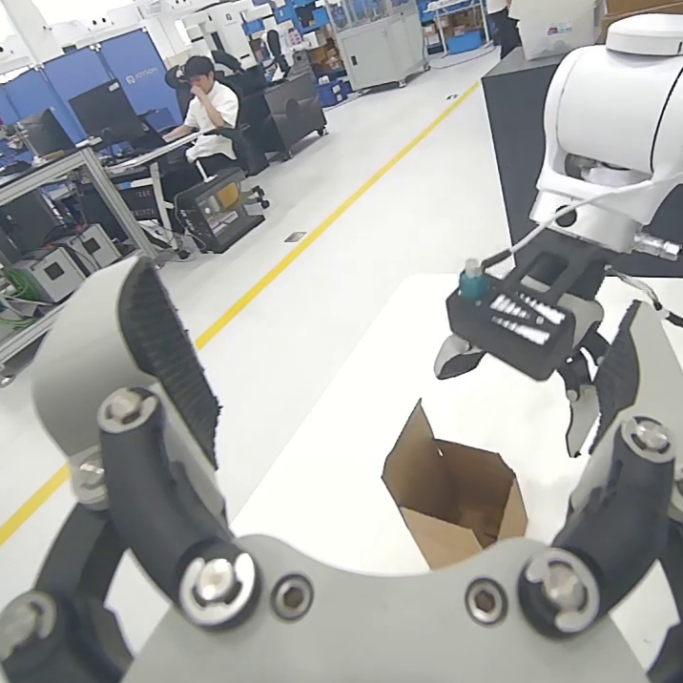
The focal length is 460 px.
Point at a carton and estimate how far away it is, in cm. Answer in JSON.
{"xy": [460, 502], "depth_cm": 48.9}
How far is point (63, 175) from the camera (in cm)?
277.2
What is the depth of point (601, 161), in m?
0.30
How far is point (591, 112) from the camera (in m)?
0.29
